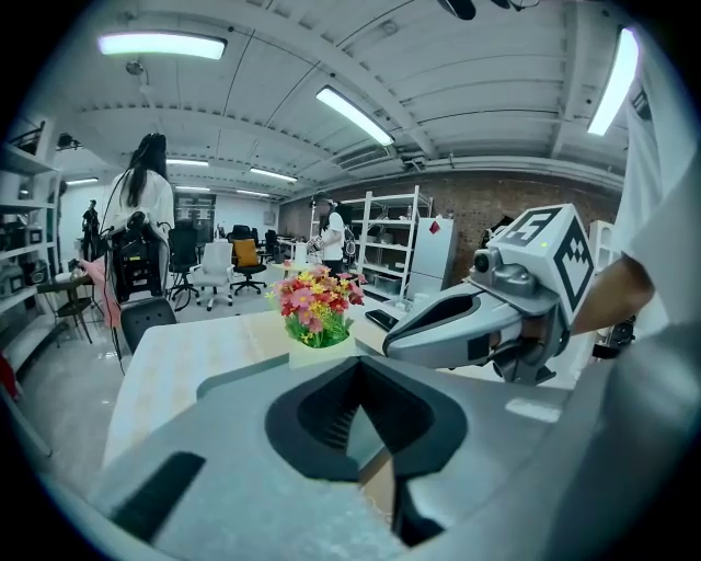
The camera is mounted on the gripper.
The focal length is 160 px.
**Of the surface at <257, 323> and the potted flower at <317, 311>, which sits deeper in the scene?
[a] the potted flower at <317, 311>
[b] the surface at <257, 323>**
[b]

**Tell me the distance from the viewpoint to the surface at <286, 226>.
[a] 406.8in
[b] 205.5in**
[b]

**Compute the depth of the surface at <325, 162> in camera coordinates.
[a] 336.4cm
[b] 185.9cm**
[a]

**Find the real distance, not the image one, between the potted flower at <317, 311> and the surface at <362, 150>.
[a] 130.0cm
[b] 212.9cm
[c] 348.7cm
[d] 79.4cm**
[c]

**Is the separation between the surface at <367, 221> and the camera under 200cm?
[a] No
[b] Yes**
[a]

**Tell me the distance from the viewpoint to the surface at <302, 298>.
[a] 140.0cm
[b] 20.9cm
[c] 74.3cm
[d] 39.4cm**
[b]

